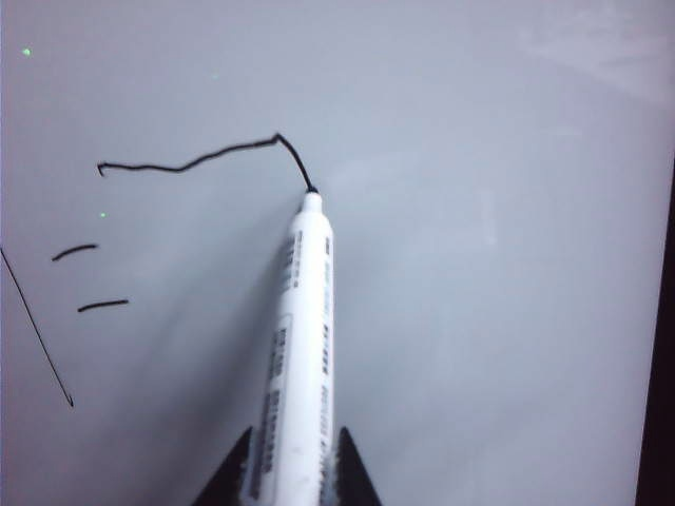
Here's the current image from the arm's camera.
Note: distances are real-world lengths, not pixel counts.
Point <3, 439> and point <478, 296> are 12 in apart.
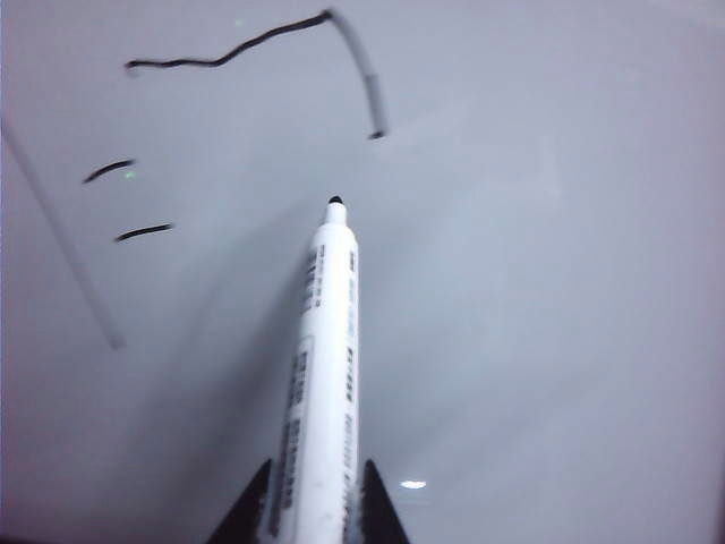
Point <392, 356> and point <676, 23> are 6 in apart.
